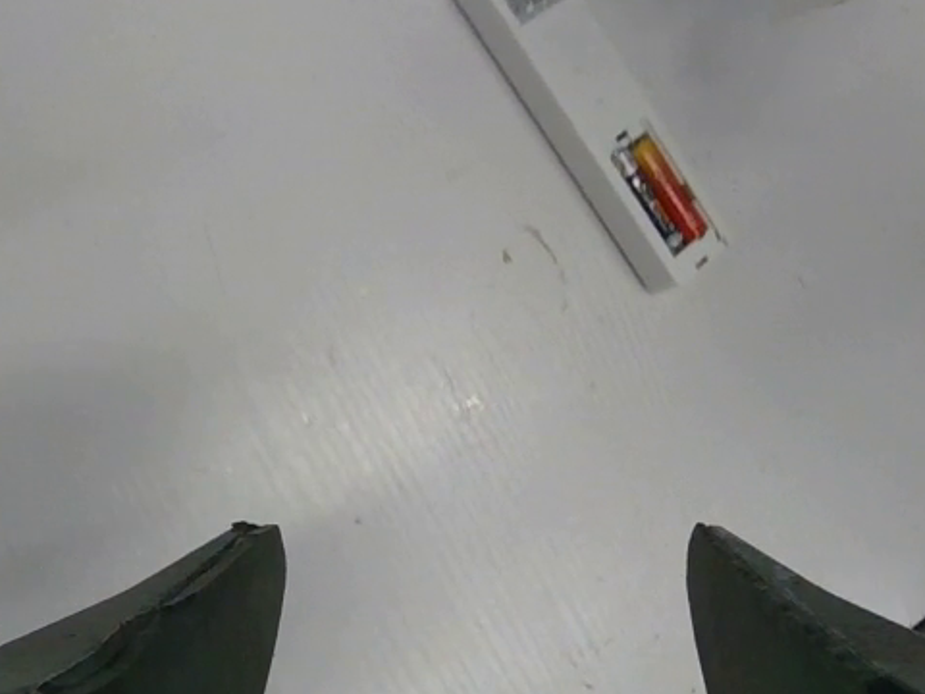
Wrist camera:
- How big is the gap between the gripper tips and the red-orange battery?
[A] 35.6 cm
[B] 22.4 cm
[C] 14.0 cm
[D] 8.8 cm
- [B]
